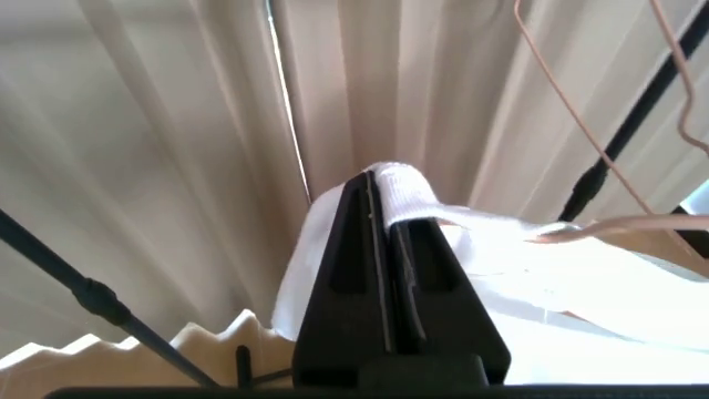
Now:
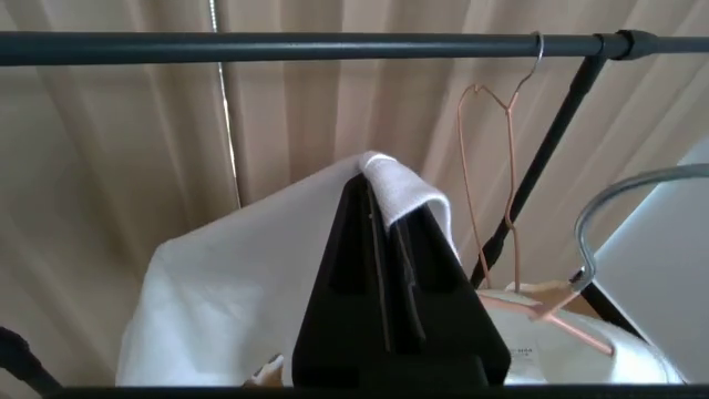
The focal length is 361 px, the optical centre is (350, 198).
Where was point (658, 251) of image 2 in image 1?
out of view
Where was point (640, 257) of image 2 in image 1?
out of view
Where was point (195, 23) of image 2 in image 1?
out of view
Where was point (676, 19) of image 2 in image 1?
out of view
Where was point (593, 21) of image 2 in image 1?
out of view
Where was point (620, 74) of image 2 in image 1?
out of view
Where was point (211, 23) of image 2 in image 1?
out of view
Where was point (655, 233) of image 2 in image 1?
out of view
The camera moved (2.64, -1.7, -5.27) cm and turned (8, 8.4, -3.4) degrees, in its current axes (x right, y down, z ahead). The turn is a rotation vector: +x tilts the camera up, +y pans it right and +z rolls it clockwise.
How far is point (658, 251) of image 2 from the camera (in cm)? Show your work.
Match in image 1: out of view, so can't triangulate
Depth ≈ 97.9 cm
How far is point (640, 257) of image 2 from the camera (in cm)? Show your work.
Match in image 1: out of view, so can't triangulate
Depth ≈ 102.2 cm
